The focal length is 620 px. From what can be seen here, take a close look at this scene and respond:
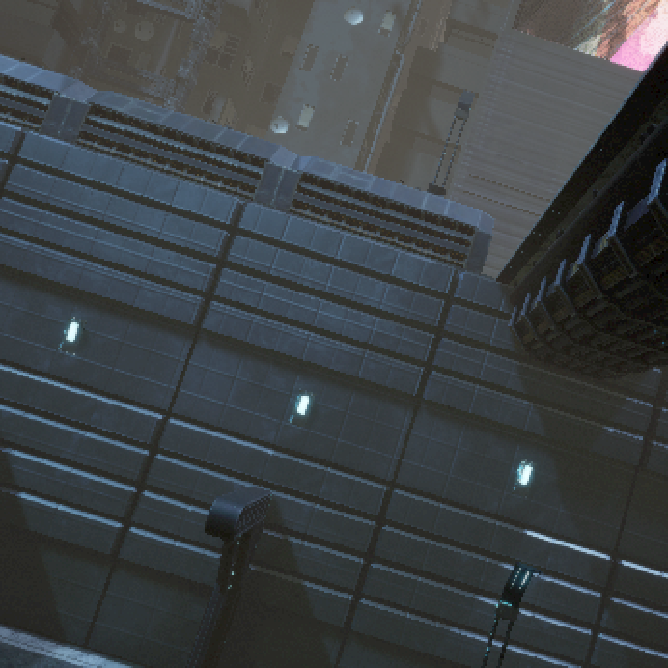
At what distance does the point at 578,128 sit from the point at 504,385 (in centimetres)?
1826

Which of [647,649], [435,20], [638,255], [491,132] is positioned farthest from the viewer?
[435,20]

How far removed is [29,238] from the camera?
17196 millimetres

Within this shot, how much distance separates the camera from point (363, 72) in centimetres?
3126

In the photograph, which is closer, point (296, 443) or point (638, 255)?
point (638, 255)

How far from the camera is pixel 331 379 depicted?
16147mm

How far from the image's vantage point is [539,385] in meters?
15.5

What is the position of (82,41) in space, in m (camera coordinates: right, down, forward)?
(-10.86, -12.77, 29.94)

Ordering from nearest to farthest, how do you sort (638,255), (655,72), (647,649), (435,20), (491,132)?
(655,72)
(638,255)
(647,649)
(491,132)
(435,20)

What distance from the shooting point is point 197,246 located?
16.8 m

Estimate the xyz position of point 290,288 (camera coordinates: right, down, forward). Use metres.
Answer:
(-1.03, -1.13, 16.66)

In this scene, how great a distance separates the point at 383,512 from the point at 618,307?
8511 millimetres

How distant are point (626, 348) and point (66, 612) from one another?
14.5 metres

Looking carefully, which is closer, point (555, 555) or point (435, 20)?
point (555, 555)

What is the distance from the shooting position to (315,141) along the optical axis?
30.8 meters

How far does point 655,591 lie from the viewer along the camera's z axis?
47.1 ft

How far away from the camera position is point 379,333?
52.7 ft

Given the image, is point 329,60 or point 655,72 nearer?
point 655,72

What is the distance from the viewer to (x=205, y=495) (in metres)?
15.6

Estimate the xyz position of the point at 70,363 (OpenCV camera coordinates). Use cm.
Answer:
(-659, 85, 1668)

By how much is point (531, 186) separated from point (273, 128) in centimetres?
1259

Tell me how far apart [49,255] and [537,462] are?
13.7 m

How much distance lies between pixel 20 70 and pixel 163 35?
49.5 feet
